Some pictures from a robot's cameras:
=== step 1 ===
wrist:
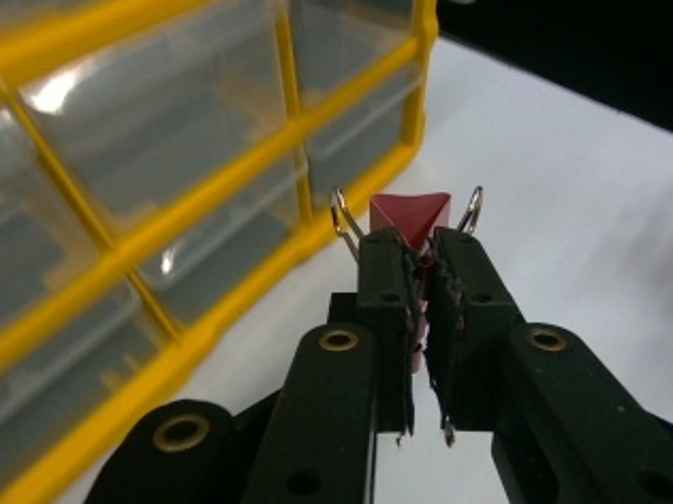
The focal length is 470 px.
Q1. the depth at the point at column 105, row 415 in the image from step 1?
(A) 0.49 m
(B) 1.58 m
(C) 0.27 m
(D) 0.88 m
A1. C

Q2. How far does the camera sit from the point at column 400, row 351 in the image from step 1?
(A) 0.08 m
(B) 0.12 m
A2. A

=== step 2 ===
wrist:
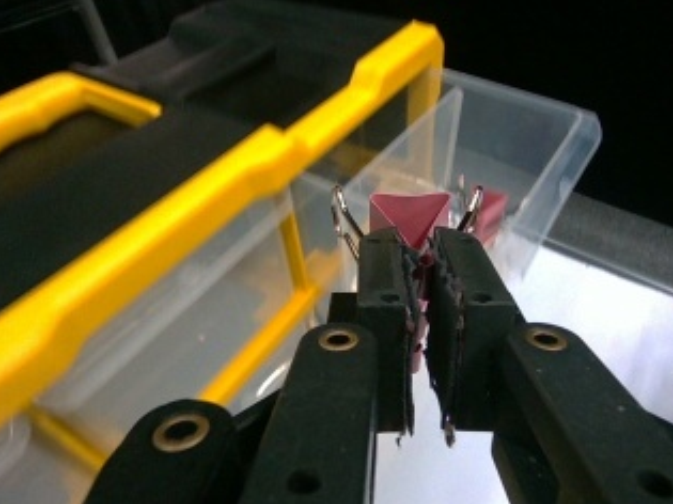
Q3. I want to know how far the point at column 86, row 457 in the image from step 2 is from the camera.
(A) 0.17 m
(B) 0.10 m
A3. A

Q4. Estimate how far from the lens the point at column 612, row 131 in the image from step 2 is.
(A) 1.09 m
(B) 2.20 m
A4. A

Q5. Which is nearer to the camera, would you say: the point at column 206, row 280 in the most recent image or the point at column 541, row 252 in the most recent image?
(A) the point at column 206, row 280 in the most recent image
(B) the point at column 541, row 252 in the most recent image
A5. A

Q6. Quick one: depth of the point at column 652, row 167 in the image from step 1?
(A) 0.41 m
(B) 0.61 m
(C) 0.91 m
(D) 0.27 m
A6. A

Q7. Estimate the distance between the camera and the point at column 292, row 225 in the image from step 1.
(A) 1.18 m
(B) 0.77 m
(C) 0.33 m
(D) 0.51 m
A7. C

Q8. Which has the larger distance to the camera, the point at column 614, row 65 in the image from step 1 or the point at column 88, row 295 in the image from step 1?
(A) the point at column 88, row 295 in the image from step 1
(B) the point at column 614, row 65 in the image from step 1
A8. B

